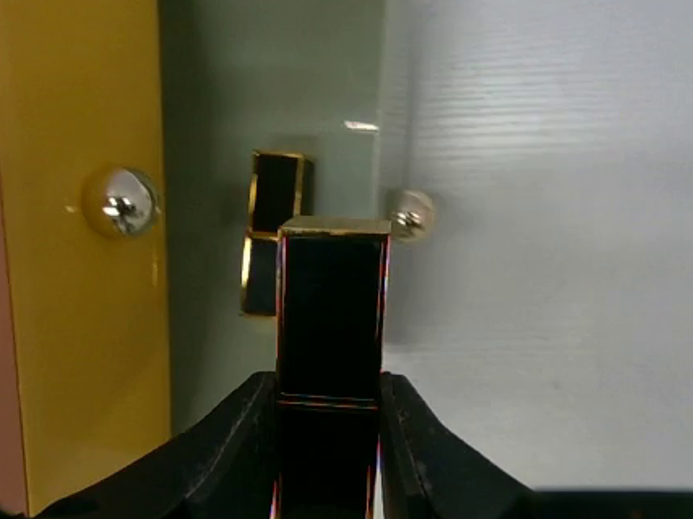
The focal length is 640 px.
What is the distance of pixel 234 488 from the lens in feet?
0.289

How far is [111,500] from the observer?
7.2cm

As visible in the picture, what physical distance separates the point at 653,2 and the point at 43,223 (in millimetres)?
259

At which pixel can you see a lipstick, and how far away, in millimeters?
(331, 305), 131 millimeters

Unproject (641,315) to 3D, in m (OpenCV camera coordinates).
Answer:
(0.140, 0.027, 0.296)

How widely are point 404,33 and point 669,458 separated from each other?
24.2 cm

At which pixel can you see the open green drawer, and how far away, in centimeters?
(271, 94), 29.5 centimeters

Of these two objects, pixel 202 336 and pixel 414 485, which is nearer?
pixel 414 485

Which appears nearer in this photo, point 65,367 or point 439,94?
point 65,367

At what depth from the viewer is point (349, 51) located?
0.933 feet

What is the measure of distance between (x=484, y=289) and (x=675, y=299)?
88 millimetres

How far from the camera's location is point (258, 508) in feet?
0.359

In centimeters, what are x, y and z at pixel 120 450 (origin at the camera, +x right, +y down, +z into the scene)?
(-8.0, 6.8, 22.2)

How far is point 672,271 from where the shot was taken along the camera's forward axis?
0.954 feet

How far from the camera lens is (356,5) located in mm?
262

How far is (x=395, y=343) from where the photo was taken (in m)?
0.325

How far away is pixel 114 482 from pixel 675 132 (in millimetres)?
282

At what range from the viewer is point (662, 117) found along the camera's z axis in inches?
11.18

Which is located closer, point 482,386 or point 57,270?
point 57,270
